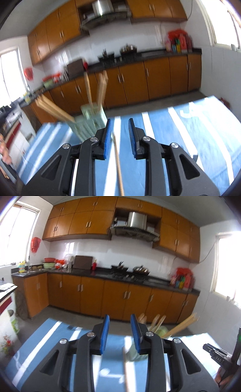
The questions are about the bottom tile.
Q: Okay, pixel (81, 277) versus pixel (149, 230): which one's closer to the camera?
a: pixel (81, 277)
b: pixel (149, 230)
A: a
Q: From where this photo was taken, how far away is pixel (128, 285)?
a: 1.41m
b: 2.63m
A: a
Q: What's nearer the camera in this picture, pixel (151, 260) or pixel (178, 299)?
a: pixel (151, 260)
b: pixel (178, 299)
A: b
Q: I want to know how far pixel (130, 333) is from the camera.
a: 0.66m
b: 2.85m
c: 1.37m
d: 5.90m
A: c
Q: please estimate depth for pixel (168, 308)
a: 0.35m
b: 1.54m
c: 0.73m
d: 3.22m
A: b
Q: Tell me the distance between pixel (130, 333) and pixel (81, 277).
a: 1.18m
b: 2.08m
A: a
